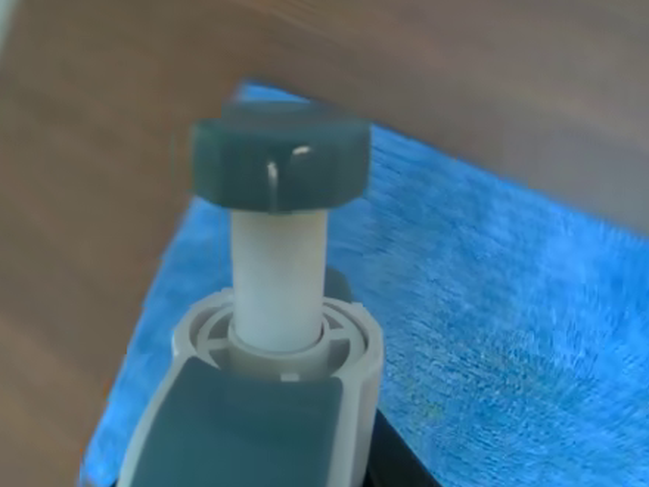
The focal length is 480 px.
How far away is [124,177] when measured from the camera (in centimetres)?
31.0

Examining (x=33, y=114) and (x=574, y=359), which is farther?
(x=33, y=114)

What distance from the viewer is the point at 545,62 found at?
26.4cm

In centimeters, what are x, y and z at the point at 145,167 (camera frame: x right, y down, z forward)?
(-12.0, -5.1, 30.6)

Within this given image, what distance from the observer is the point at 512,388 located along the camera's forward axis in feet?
0.876

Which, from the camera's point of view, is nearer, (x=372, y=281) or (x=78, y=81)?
(x=372, y=281)

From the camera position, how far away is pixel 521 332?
266mm

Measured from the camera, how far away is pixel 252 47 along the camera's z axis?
29.1cm

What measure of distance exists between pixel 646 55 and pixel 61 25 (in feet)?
1.159

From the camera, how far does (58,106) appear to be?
318 mm

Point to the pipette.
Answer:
[257,410]

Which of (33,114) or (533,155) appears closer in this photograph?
(533,155)

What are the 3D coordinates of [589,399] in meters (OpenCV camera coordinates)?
(0.132, 0.079, 0.261)

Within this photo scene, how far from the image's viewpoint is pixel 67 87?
31.6cm

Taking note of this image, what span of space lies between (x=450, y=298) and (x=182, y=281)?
162 mm

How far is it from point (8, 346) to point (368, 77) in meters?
0.318

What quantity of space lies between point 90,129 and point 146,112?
4.5 centimetres

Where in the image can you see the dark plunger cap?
(280, 143)

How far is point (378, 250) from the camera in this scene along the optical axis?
0.912 feet
